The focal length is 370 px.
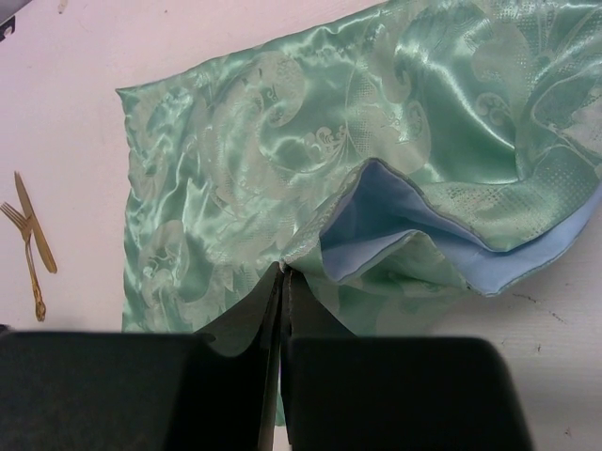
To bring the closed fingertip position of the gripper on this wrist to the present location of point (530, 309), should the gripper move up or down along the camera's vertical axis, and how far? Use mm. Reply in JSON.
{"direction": "down", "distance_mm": 40}

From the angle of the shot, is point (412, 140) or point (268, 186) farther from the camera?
point (268, 186)

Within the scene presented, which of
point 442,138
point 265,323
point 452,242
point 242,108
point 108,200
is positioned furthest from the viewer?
point 108,200

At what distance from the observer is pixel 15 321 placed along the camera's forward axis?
0.596m

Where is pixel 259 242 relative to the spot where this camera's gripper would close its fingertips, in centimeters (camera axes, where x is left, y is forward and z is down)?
(3.7, 22.9, -0.5)

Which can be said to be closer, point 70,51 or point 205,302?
point 205,302

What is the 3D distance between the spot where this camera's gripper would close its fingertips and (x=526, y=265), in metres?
0.184

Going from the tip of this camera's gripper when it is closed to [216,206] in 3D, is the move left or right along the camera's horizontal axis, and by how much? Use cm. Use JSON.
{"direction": "left", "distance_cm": 8.7}

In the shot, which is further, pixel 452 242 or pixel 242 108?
pixel 242 108

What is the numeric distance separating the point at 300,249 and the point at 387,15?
287mm

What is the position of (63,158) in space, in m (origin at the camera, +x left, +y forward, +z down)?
(0.368, 0.563, -0.113)

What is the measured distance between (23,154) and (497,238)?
73.0 centimetres

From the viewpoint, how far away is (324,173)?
0.344m

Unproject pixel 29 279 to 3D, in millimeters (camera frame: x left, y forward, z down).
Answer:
(437, 586, 78)

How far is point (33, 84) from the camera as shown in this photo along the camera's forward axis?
0.630 metres

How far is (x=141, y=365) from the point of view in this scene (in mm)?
32

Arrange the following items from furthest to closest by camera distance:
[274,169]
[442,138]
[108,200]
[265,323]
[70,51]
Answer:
[70,51] > [108,200] > [274,169] > [442,138] > [265,323]

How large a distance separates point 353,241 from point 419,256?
33 mm

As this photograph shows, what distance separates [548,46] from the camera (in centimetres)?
25.1

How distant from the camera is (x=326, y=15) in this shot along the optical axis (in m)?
0.363

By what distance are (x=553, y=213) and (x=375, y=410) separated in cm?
26.7

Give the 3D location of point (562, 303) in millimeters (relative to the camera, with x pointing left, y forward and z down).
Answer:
(-183, 255, 50)

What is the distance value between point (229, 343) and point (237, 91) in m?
0.381

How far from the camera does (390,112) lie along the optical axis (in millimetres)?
321

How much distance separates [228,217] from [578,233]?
1.003ft

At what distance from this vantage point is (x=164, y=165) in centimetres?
45.1

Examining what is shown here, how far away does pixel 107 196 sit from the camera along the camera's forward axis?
499 millimetres
